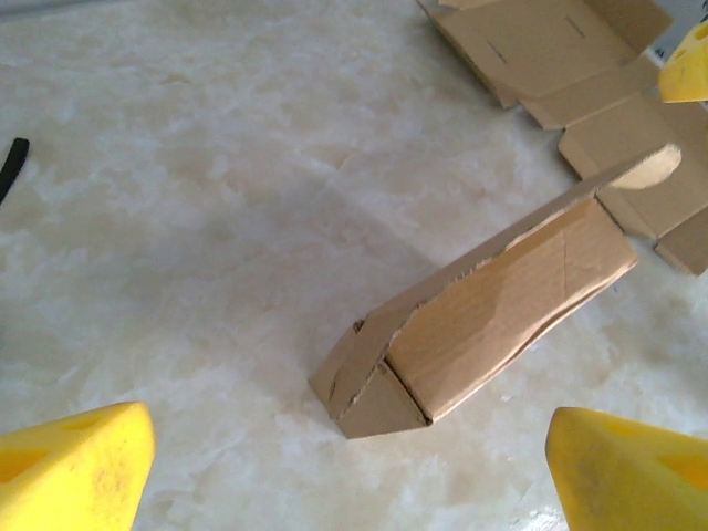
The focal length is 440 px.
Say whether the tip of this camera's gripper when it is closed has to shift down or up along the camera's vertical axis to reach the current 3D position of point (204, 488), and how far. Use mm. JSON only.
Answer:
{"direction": "down", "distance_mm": 107}

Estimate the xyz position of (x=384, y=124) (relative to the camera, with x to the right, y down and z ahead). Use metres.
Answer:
(0.037, -0.144, 0.432)

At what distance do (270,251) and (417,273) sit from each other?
0.12 metres

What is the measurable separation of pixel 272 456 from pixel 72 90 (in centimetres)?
35.2

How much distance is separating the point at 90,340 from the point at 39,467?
0.27 metres

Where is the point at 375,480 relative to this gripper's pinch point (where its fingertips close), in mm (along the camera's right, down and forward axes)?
(19, 112, 205)

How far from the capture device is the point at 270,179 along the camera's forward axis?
0.38m

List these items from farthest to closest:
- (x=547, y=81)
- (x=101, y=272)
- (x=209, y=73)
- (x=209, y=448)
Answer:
(x=547, y=81) → (x=209, y=73) → (x=101, y=272) → (x=209, y=448)

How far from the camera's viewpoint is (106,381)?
0.29 meters

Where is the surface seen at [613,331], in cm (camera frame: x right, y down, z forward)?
(23.9, 5.6, 38.6)

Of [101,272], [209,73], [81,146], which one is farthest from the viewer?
[209,73]

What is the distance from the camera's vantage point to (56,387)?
0.28 m

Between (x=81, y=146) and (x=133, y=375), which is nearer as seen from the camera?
(x=133, y=375)

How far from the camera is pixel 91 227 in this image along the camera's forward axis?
33.2 cm

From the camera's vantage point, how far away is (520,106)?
483mm

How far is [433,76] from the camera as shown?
47.4cm

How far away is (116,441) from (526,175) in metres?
0.45

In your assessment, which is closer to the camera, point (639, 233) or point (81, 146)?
point (81, 146)

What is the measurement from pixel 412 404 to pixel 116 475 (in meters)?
0.12

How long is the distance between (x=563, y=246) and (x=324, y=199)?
0.714 ft

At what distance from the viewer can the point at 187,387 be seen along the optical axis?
0.30 m

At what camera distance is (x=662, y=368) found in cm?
38.0

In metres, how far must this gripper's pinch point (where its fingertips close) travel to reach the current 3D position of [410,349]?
0.09

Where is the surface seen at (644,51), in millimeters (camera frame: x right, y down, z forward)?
(394, -288, 570)

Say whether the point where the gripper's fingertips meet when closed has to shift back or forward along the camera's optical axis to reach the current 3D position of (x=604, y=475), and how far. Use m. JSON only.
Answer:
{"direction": "back", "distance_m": 0.019}

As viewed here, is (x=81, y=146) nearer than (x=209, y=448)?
No

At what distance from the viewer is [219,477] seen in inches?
11.09
